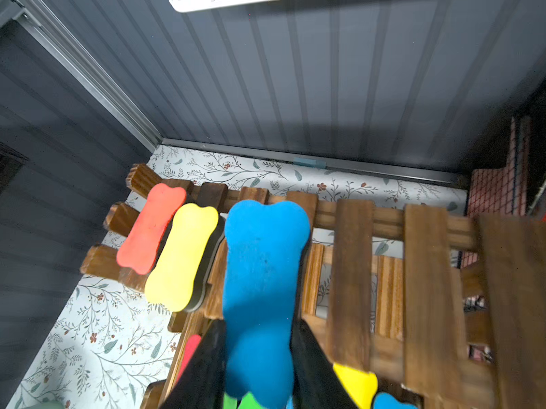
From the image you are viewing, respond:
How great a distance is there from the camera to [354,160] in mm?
508

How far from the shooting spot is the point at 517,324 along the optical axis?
0.13 meters

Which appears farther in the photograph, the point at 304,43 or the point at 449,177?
the point at 449,177

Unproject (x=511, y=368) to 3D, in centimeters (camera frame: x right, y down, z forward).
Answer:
(11.6, 7.5, 12.1)

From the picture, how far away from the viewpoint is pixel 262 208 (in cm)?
10.7

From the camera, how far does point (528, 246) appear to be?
14.0 cm

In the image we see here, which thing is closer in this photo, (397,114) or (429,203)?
(397,114)

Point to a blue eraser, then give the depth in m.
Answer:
[263,269], 0.096 m

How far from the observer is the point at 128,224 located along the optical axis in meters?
0.19

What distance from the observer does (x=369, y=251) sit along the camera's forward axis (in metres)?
0.16

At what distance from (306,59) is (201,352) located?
14.67 inches

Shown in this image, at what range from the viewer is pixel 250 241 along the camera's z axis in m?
0.10

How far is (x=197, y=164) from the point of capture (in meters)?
0.60

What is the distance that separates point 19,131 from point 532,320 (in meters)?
0.72

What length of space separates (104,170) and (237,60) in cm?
46.1

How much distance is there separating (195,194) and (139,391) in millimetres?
408

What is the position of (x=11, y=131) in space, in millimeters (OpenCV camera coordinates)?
(-504, -131, 411)
